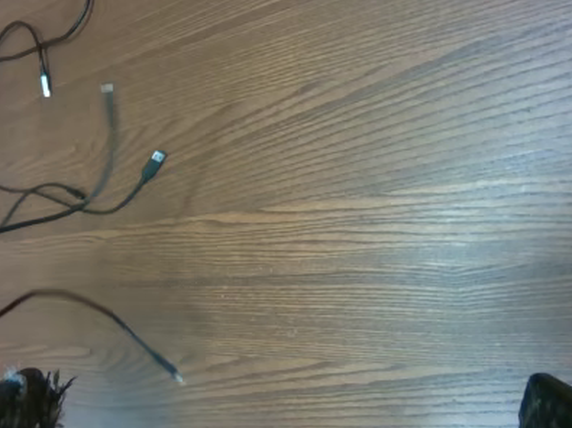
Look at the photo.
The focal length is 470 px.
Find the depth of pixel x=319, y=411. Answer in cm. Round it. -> 48 centimeters or so.
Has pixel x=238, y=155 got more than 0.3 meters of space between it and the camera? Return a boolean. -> True
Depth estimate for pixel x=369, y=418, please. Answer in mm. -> 455 millimeters, roughly.
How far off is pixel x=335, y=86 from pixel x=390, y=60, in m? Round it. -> It comes to 0.06 meters.
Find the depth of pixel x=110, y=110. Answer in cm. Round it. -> Close to 62 centimeters.
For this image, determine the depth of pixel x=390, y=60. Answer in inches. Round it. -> Close to 17 inches.
